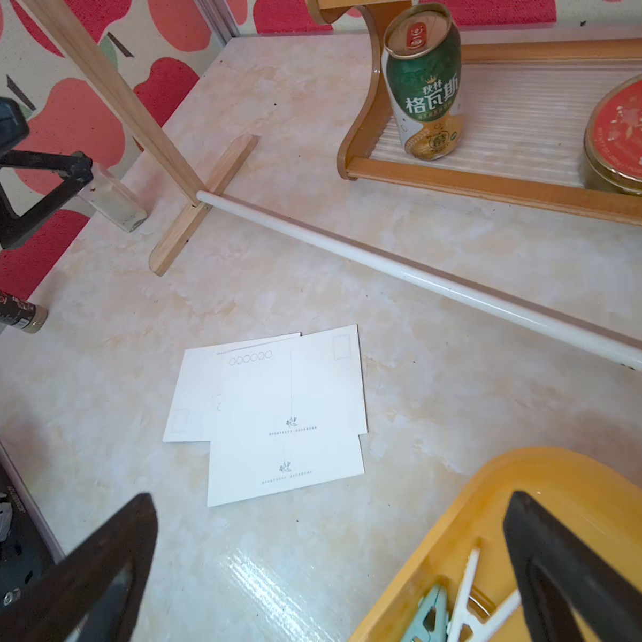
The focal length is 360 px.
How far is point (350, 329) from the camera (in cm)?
33.9
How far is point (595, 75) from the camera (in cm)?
35.7
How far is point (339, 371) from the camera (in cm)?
32.5
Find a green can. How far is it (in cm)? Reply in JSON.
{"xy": [422, 61], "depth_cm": 28.7}
